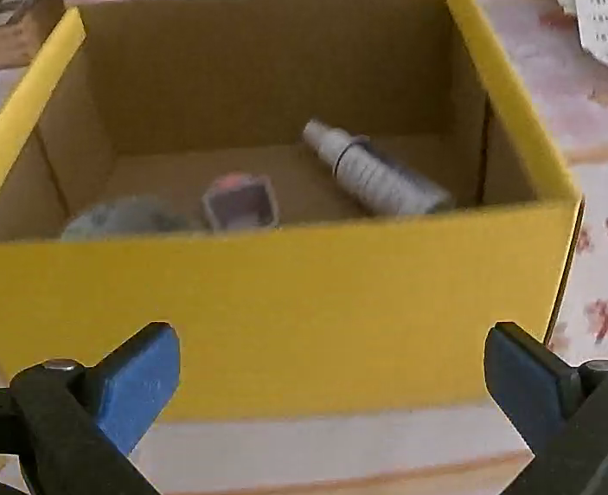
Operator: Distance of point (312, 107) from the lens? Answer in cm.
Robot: 40.7 cm
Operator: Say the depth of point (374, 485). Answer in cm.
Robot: 25.7 cm
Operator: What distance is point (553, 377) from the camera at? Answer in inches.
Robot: 3.9 in
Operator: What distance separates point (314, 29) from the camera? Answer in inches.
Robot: 14.5 in
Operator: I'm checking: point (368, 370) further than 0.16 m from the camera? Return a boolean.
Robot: true
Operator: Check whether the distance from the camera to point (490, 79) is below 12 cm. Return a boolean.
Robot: false
